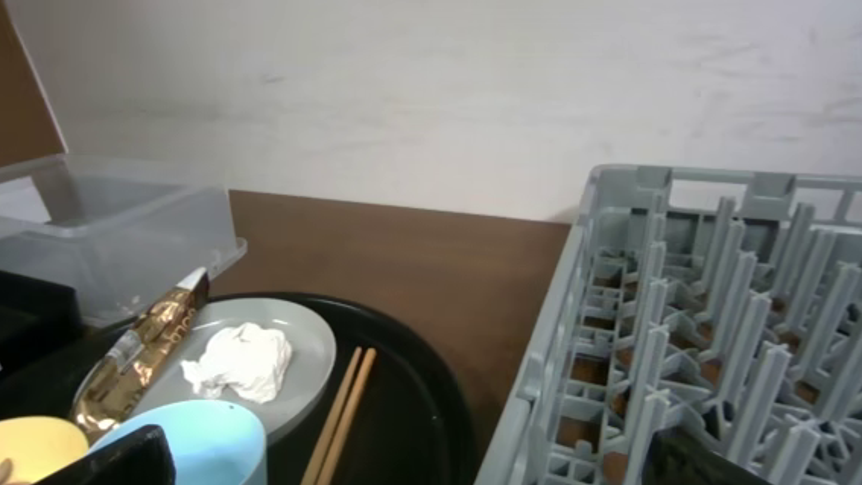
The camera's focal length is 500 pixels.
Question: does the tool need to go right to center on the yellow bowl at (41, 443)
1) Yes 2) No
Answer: 2)

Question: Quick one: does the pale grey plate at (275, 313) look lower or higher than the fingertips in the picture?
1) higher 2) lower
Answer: 1)

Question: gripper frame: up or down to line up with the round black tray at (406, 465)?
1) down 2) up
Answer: 1)

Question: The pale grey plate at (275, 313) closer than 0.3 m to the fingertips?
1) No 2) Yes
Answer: 1)

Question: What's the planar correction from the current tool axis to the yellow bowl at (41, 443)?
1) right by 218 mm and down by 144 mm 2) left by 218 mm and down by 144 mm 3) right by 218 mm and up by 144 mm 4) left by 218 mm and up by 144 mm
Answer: 2)

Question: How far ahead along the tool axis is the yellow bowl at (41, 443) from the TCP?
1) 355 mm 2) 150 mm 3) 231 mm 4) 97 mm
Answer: 2)

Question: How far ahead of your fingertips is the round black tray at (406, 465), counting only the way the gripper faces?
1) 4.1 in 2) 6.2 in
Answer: 2)

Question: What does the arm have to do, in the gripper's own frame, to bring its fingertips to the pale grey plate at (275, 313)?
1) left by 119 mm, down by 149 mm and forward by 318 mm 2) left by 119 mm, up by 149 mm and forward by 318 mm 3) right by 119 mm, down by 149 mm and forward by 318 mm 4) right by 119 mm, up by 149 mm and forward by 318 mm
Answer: 1)

